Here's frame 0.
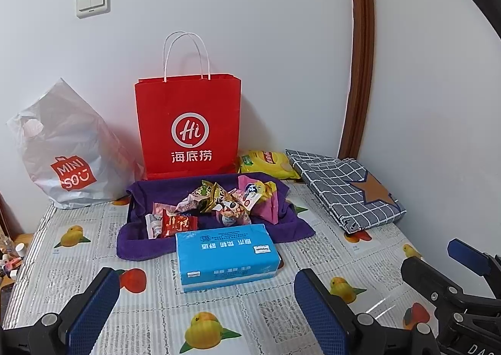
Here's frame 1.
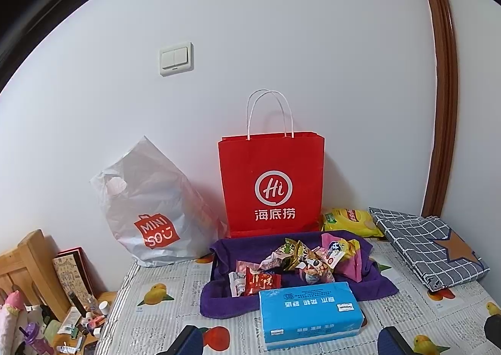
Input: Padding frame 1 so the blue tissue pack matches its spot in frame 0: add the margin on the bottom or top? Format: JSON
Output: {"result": "bottom"}
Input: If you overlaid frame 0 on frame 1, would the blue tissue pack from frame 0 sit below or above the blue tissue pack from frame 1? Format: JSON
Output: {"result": "above"}
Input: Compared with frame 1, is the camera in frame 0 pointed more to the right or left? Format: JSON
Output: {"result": "right"}
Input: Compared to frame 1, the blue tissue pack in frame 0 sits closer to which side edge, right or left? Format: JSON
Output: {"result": "left"}
